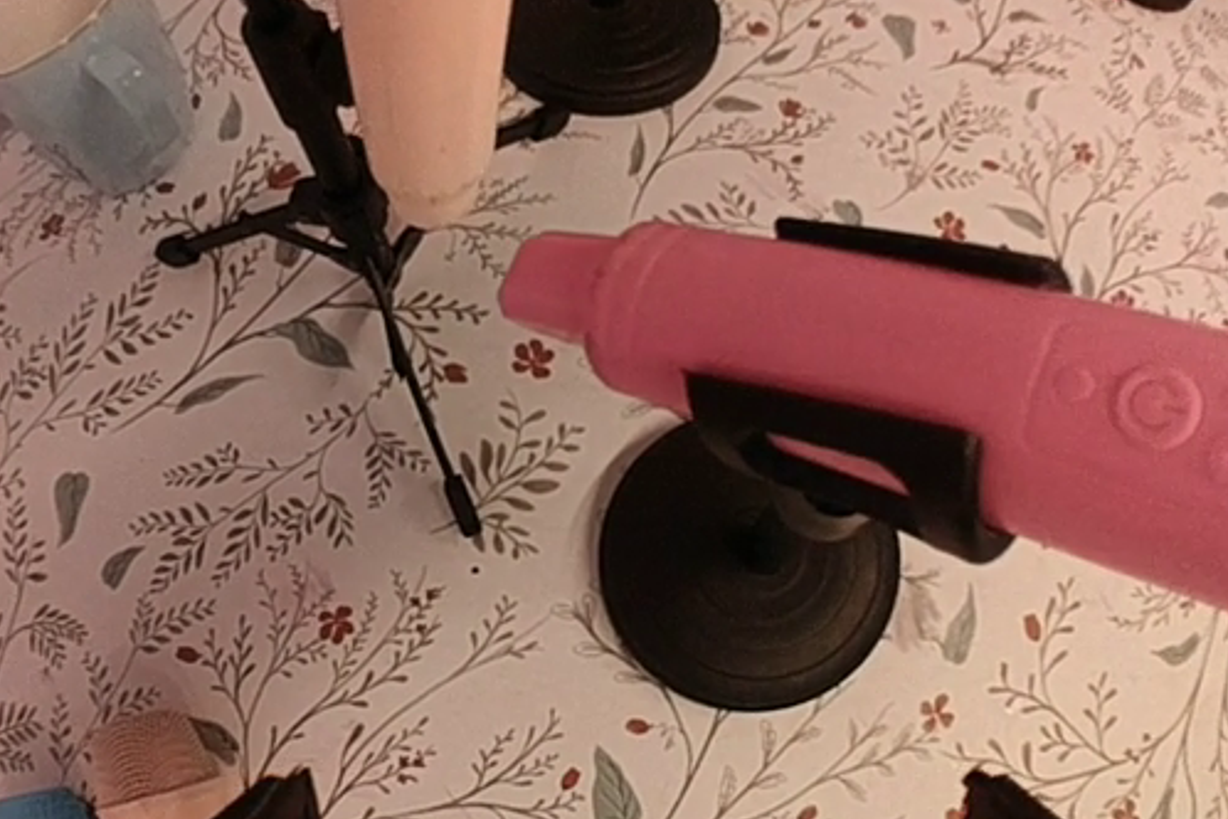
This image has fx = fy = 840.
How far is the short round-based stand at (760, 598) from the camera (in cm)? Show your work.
True size ≈ 10.9 cm
Opposite edges: (604, 516), (866, 654)
Size in pixels = √((866 - 604)² + (654 - 516)²) = 296 px
Depth = focal length × true size / size in pixels = 840 × 10.9 / 296 = 30.9 cm
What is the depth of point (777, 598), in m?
0.289
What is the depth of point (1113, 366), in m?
0.089
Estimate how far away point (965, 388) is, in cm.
9.9
